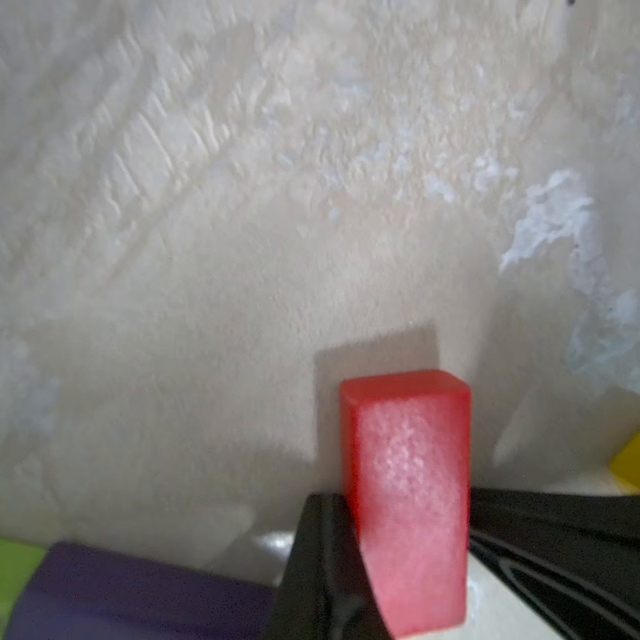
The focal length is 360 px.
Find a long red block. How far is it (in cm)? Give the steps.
Pixel: (405, 414)
Opposite edges: (350, 506), (469, 502)
Apparent size = √((469 − 350)² + (506 − 502)²) = 119 px
Physical size ≈ 3.0 cm
Depth = focal length × physical size / apparent size = 360 × 3.0 / 119 = 9.1 cm
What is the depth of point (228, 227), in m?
0.085
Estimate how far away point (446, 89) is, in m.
0.093
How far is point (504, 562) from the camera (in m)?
0.093
